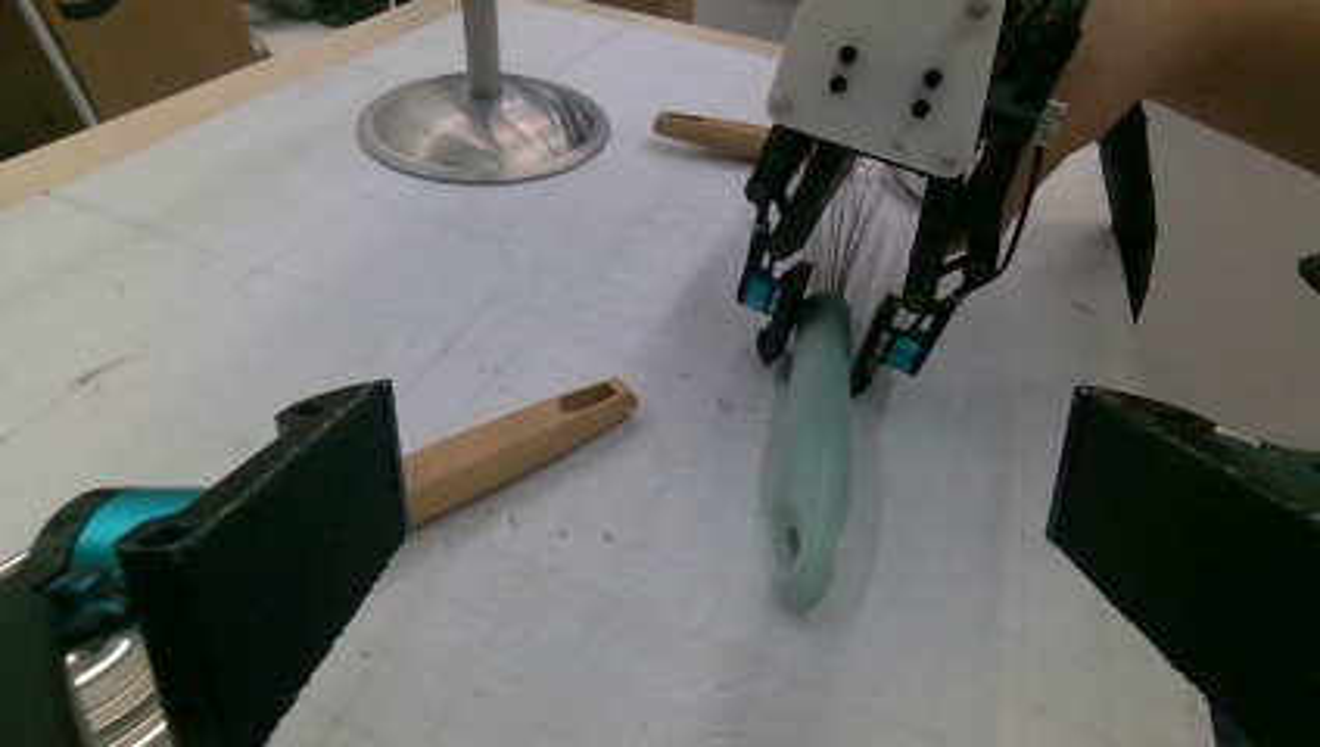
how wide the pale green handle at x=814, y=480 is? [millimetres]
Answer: Around 24 mm.
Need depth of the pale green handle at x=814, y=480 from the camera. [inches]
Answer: Around 8.5 in.
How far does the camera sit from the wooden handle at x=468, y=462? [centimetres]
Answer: Around 21.0 cm.
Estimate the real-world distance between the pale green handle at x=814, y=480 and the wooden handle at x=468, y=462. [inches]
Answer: Around 4.3 in.
